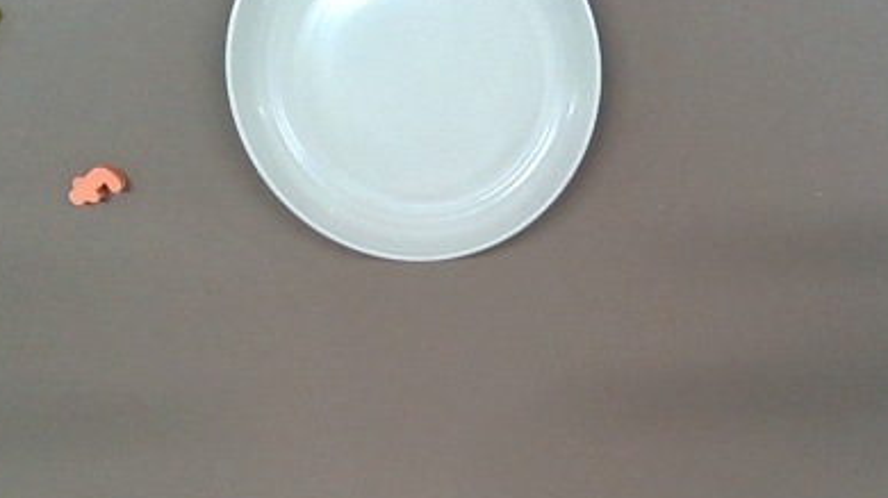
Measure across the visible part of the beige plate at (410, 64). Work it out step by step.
Real size ≈ 19.8 cm
Edge pixels: (226, 68), (602, 68)
Size in the image = 602 - 226 = 376 px
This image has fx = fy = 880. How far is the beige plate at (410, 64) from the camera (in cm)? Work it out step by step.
Distance from the camera = focal length × real size / size in the image = 880 × 19.8 / 376 = 46.3 cm
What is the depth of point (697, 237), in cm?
52.5
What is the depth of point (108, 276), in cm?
52.2
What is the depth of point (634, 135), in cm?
50.4
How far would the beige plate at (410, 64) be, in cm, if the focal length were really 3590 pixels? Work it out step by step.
Distance from the camera = focal length × real size / size in the image = 3590 × 19.8 / 376 = 189.0 cm
